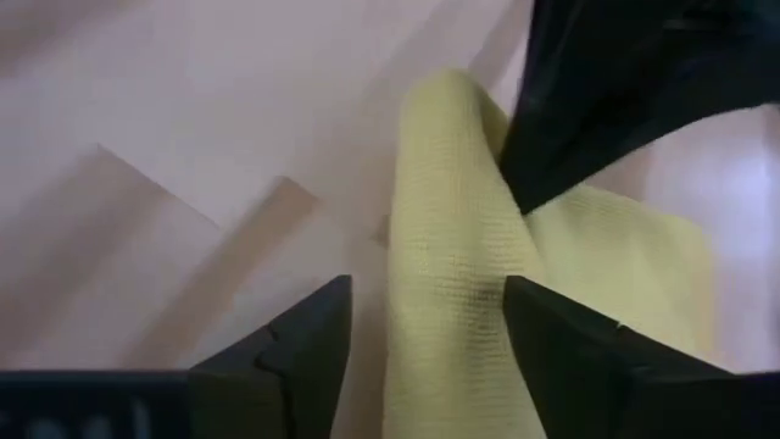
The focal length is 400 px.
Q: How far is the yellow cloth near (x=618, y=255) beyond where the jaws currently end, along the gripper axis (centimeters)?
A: About 5.4 cm along the axis.
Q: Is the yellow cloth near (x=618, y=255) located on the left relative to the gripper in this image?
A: no
